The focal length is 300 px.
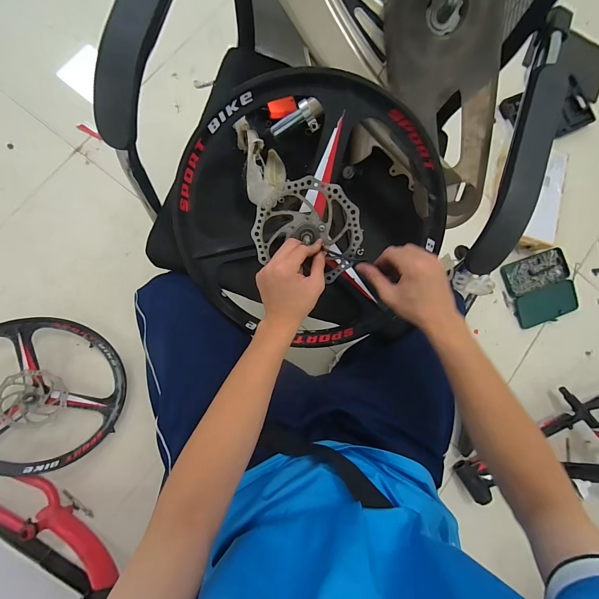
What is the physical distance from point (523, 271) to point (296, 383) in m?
1.011

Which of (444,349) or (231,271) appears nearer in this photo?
(444,349)

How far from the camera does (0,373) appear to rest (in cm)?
86.6

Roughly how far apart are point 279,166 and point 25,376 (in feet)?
2.800

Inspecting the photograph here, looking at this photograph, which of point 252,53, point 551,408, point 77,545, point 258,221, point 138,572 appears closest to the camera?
point 138,572

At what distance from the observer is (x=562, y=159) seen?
1.034 meters

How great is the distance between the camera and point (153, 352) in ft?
1.548

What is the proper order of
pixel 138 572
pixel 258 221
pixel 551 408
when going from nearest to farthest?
1. pixel 138 572
2. pixel 258 221
3. pixel 551 408

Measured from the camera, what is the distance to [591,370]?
1.100 metres

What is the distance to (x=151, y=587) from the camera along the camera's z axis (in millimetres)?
233

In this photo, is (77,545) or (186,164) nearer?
(186,164)

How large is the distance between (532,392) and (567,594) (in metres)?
1.083

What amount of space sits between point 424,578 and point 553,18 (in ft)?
2.256

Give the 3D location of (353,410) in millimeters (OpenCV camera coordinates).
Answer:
(86, 177, 476)

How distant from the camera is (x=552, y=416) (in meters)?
1.046

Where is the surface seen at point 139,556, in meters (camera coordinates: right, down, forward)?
(-0.132, 0.213, 0.248)

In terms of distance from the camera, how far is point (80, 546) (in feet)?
2.495

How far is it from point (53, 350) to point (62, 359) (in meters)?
0.052

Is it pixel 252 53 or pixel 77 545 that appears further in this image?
pixel 77 545

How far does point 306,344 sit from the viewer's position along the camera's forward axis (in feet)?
1.795

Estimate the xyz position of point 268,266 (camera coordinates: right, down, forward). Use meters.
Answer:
(-0.040, -0.042, 0.383)

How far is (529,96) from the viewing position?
38.8 centimetres

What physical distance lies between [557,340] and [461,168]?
100.4 centimetres
